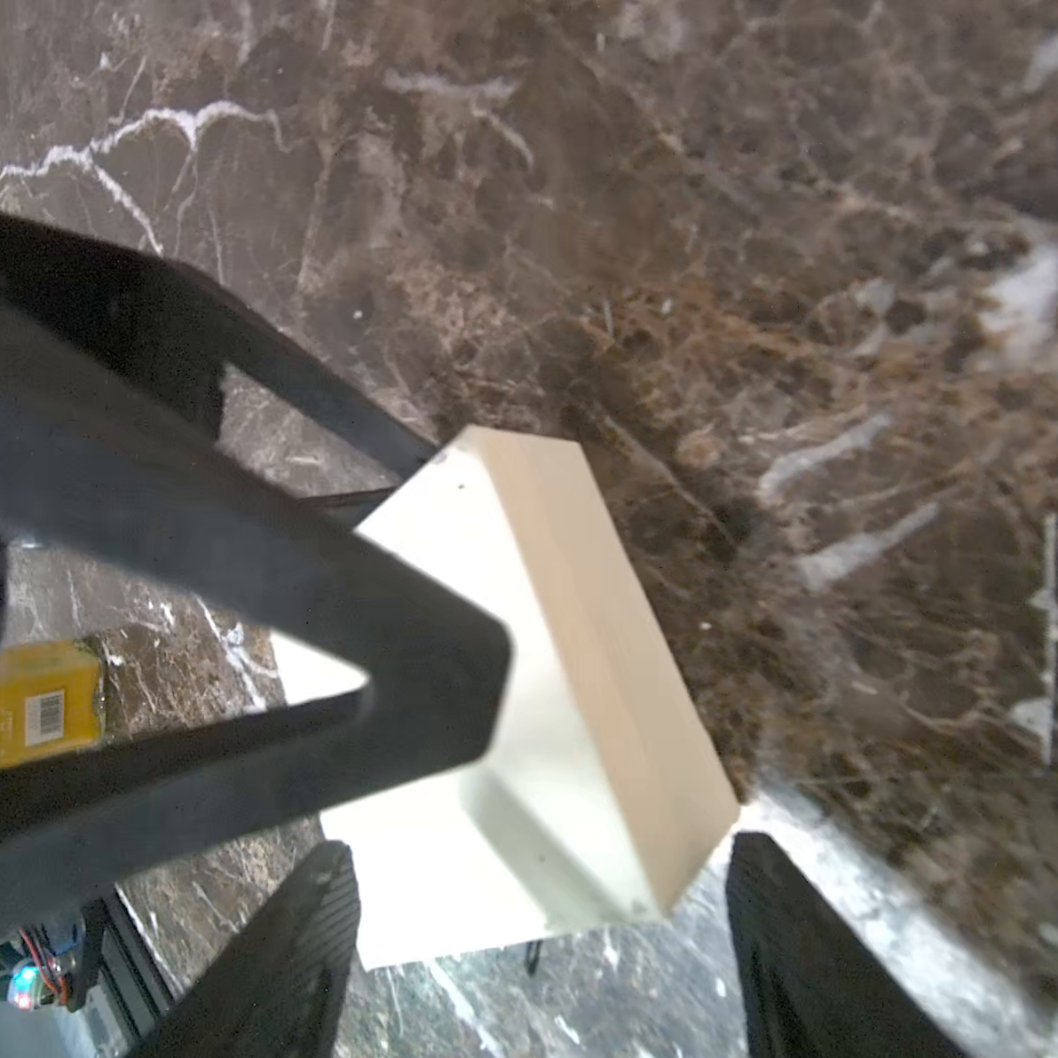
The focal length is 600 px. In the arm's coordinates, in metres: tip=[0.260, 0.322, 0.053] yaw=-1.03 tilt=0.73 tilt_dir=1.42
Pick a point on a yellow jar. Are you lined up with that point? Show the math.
Yellow jar: pixel (7, 720)
Where the gripper would land if it went straight down: (554, 863)
Error right in the image: about -0.293 m
Error up in the image: about -0.033 m, after correcting for the viewing angle (in raw pixels, the point is above the landing spot)
Image right, in the arm's axes = (cos(yaw), sin(yaw)) = (cos(-1.03), sin(-1.03)) = (0.515, -0.857)
Image up, in the arm's axes = (-sin(yaw), cos(yaw)) = (0.857, 0.515)
Move = error right * image right + error up * image up = -0.293 * (0.515, -0.857) + (-0.033) * (0.857, 0.515) = (-0.179, 0.234) m
Target = tip + move = (0.260, 0.322) + (-0.179, 0.234) = (0.081, 0.556) m
Length of the move = sqrt((-0.179)^2 + 0.234^2) = 0.295 m
Lined up (within 0.02 m)? 0.295 >= 0.02, so no
